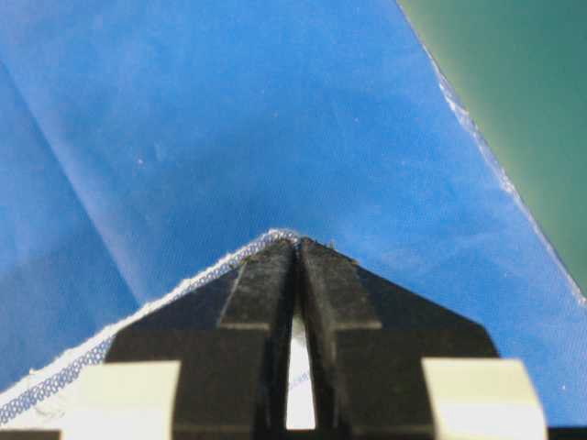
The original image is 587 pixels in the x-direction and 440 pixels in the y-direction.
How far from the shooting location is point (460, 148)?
286 mm

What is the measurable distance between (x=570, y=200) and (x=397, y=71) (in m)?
0.10

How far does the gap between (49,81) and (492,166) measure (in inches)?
8.27

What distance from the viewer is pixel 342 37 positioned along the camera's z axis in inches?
11.43

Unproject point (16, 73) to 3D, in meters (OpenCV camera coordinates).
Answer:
(-0.124, -0.070, 0.269)

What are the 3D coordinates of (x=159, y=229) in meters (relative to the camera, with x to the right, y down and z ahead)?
(-0.058, 0.000, 0.263)

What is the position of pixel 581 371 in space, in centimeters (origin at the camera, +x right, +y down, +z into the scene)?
(13.3, 6.5, 27.1)

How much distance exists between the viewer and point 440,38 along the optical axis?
296 mm

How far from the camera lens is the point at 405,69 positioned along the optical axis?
0.954 feet

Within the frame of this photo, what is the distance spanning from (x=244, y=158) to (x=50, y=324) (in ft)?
0.36

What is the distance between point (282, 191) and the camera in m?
0.27

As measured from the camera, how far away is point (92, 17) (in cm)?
27.9

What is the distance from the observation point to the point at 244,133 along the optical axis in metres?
0.28

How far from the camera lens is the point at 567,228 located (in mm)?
282

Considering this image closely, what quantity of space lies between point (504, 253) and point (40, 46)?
0.771 feet

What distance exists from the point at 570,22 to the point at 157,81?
0.21m

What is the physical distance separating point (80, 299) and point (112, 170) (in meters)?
0.06

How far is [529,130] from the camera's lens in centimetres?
29.0
